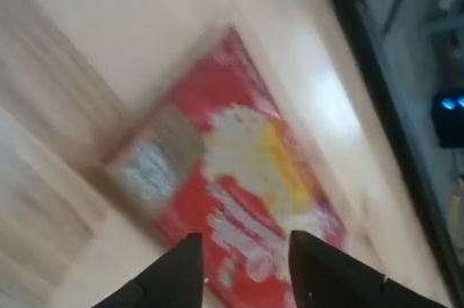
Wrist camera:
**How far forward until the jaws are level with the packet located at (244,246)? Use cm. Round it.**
I'd say 8 cm.

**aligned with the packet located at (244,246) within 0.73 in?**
No.

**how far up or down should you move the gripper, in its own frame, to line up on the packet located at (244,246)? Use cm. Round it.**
You'd move 5 cm down.

